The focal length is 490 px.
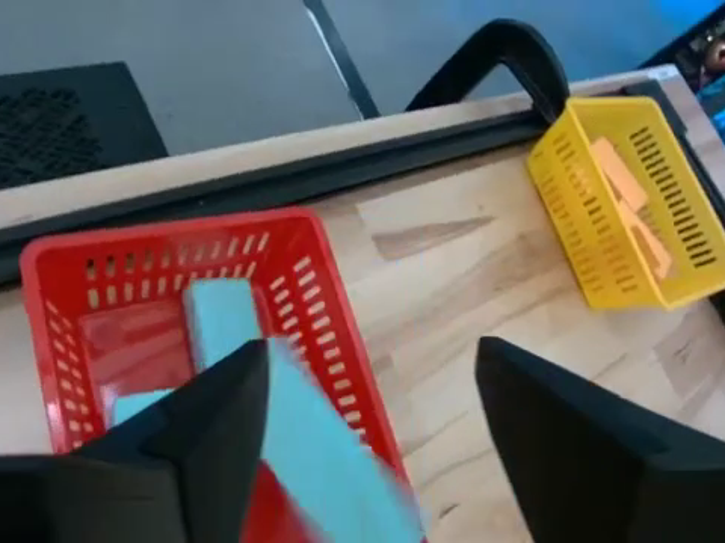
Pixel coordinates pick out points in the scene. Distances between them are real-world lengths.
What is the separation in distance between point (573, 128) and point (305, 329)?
9.51 inches

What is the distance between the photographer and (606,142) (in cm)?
39.9

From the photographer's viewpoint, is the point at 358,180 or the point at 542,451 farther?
the point at 358,180

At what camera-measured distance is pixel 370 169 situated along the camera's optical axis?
11.49 inches

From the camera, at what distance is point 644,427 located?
0.067m

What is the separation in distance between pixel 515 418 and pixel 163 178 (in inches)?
8.44

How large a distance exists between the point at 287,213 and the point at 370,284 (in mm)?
92

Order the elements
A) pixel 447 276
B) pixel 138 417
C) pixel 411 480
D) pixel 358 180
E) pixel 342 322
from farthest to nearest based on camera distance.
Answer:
pixel 447 276 → pixel 358 180 → pixel 411 480 → pixel 342 322 → pixel 138 417

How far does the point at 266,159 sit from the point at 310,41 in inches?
51.24

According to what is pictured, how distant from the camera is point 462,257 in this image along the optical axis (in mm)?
325

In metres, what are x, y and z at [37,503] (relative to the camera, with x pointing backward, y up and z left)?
(-0.035, -0.018, 0.025)

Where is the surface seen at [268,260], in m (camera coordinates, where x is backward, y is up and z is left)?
(-0.230, 0.005, 0.045)

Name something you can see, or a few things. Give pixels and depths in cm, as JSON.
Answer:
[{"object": "blurred blue block", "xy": [292, 408], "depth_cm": 19.1}, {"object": "red bin", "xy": [339, 326], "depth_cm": 20.7}]

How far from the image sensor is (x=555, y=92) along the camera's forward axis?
0.364 m

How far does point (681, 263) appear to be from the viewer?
38.3 cm

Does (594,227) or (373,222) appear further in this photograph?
(594,227)

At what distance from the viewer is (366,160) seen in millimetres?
290

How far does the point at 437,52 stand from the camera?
5.531 feet
